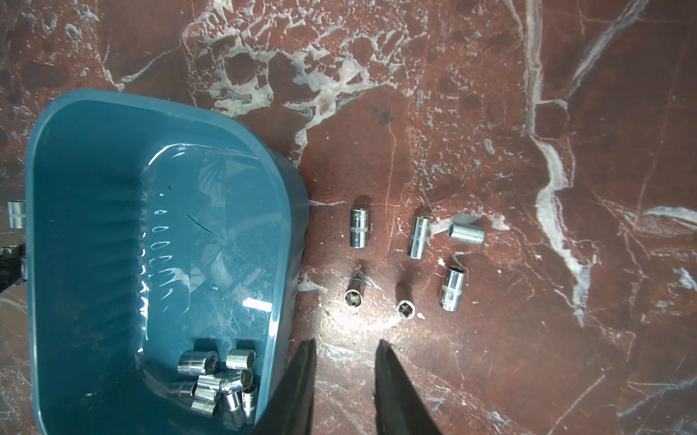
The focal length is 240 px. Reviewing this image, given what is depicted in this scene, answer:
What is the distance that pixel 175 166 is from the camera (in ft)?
0.642

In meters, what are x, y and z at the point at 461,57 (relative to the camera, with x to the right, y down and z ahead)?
(0.074, -0.090, 0.151)

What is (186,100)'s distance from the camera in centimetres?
19.0

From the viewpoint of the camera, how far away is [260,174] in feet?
0.600

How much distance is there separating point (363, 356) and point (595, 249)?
0.169 m

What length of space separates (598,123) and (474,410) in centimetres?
19.5

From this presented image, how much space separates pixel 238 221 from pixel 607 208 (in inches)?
9.67

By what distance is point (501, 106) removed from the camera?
15.1 cm

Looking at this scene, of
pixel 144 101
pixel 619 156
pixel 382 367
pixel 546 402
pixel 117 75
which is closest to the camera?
pixel 382 367

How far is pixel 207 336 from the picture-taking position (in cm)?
21.3

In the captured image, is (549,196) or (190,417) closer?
(549,196)

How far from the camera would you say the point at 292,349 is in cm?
20.2

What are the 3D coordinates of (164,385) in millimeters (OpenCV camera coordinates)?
(-164, 147, 225)

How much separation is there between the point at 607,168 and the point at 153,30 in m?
0.324

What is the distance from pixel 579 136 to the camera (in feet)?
0.477

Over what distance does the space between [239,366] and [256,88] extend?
0.200 meters

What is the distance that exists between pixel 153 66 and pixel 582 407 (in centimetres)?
38.7

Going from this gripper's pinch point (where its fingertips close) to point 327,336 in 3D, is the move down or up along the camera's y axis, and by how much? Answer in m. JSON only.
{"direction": "down", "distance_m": 0.040}

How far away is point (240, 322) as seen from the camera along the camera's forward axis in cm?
20.4

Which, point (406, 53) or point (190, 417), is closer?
point (406, 53)

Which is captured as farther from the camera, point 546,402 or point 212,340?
point 212,340

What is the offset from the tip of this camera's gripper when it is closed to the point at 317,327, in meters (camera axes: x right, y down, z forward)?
(-0.021, 0.033, 0.099)

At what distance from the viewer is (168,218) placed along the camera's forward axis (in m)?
0.204

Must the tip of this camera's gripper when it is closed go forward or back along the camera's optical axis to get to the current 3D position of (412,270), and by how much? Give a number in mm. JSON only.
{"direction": "forward", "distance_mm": 80}

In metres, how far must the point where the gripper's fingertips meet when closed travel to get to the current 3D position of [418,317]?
0.102

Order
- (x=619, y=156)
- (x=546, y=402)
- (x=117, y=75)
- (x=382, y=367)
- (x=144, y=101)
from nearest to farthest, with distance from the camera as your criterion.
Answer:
(x=382, y=367) < (x=144, y=101) < (x=619, y=156) < (x=546, y=402) < (x=117, y=75)

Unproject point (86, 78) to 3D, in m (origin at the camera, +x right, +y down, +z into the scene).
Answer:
(-0.214, -0.106, 0.203)
